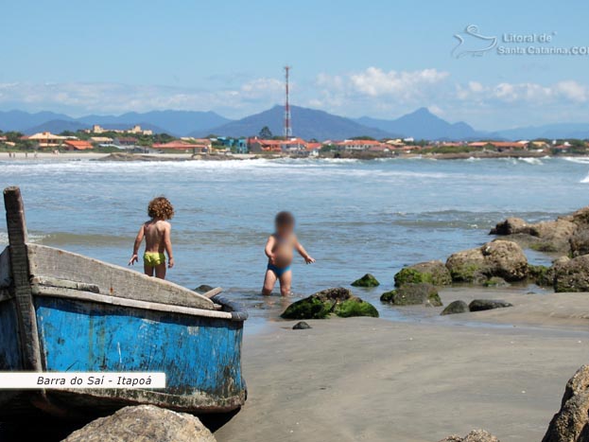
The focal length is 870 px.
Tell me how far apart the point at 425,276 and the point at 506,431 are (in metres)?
8.34

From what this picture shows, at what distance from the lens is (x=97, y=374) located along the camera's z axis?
5282 millimetres

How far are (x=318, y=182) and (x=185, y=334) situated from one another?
48751mm

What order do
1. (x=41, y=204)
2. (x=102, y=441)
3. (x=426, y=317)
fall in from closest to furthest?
1. (x=102, y=441)
2. (x=426, y=317)
3. (x=41, y=204)

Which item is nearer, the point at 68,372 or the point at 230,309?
the point at 68,372

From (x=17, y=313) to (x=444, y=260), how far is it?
42.7 ft

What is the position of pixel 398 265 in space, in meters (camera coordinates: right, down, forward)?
(1.98, 0.85, 16.56)

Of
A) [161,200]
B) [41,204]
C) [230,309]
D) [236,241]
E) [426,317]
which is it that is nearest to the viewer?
[230,309]

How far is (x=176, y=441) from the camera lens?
15.2 ft

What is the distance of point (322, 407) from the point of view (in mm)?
6136

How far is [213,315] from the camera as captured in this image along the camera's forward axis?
586cm

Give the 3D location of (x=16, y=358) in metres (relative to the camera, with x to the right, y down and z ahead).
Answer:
(-1.66, 0.82, 5.18)

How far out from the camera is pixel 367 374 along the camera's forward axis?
6945mm

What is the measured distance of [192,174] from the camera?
66.5 meters

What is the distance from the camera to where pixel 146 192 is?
4148 cm

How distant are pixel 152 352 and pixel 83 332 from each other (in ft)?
1.70

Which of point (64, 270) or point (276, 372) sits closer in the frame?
point (64, 270)

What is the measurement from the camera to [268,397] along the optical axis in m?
6.58

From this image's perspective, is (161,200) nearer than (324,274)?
Yes

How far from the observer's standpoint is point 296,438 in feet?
18.5

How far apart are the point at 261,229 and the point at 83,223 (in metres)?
5.23

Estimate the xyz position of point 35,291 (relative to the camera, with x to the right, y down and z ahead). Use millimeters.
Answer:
(-1489, 402, 4978)

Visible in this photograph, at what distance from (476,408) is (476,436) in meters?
1.66
